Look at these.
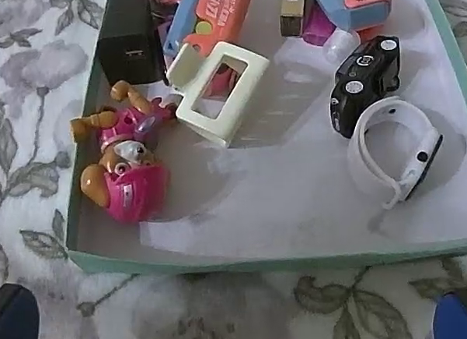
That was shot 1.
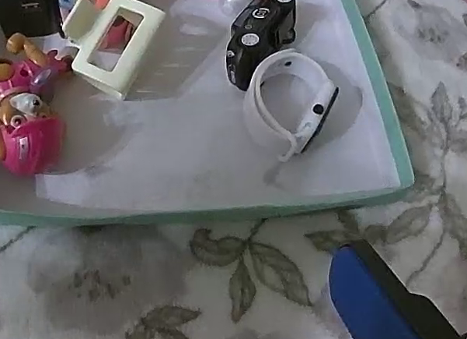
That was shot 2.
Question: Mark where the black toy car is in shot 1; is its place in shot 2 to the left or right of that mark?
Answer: left

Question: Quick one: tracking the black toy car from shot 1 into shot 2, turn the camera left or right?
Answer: left

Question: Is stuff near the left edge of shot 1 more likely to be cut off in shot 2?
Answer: yes

